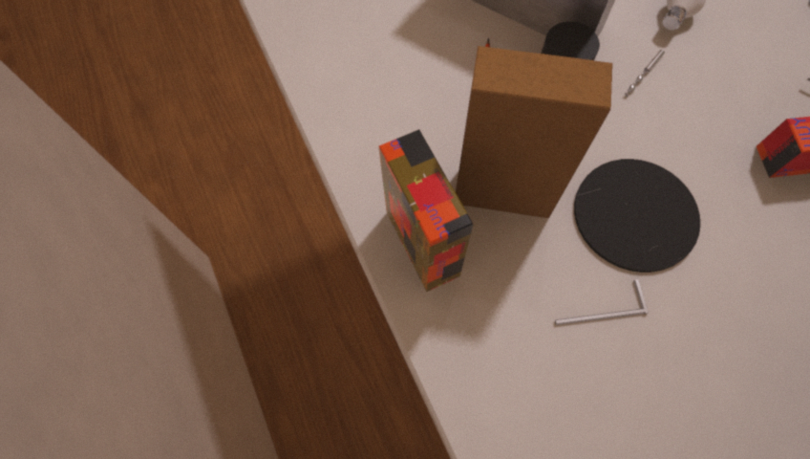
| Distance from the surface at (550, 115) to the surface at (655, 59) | 21.9 centimetres |
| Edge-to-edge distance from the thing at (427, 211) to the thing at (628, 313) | 6.9 centimetres |
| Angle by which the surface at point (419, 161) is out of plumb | 90° |
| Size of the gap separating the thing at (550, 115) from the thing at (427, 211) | 2.1 centimetres |
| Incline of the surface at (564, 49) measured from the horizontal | 0° |
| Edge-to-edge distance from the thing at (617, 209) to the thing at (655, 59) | 5.8 centimetres |
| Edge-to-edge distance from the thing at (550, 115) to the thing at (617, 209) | 1.7 centimetres |
